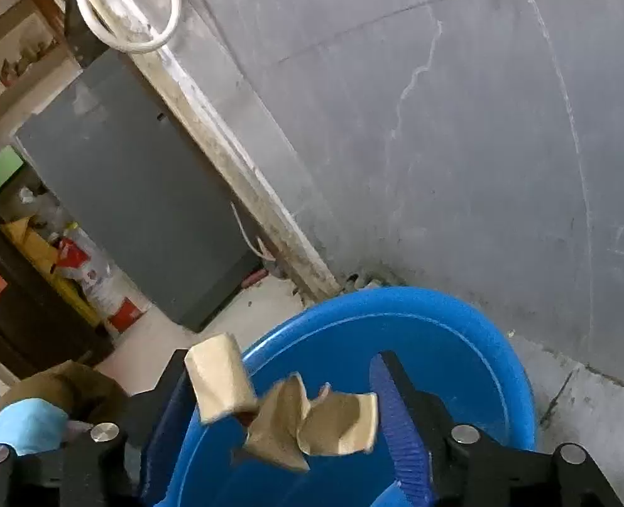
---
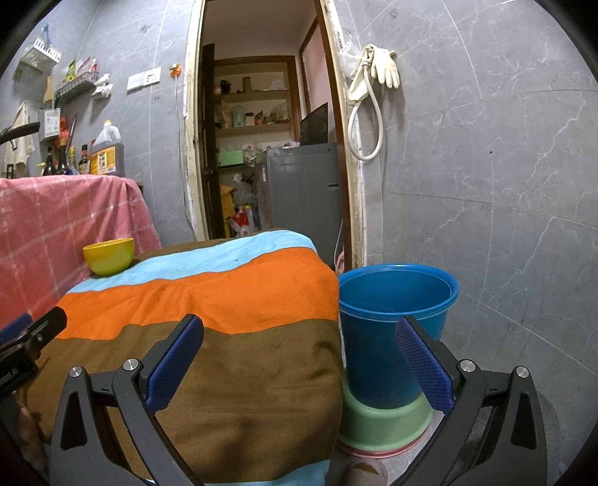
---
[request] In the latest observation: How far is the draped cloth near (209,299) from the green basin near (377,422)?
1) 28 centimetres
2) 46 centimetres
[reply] 2
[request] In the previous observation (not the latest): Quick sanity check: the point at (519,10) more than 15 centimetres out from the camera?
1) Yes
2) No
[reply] 1
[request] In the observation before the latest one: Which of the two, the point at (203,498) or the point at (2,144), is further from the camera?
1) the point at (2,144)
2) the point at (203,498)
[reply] 1
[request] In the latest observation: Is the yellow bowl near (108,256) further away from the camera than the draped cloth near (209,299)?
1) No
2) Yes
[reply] 2
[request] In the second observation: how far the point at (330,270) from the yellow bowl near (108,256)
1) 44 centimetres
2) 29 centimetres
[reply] 1
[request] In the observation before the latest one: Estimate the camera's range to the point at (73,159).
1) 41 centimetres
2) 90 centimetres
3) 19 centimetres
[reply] 2
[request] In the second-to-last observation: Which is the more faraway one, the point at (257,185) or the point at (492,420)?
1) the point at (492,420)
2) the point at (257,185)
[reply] 2
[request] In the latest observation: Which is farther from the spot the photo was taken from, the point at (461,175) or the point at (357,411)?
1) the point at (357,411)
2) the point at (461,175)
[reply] 2
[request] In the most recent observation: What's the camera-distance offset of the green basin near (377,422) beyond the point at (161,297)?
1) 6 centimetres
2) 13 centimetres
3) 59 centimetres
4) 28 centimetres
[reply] 2
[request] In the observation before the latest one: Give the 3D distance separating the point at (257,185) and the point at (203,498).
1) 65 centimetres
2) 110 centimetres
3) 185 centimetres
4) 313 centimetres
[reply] 1
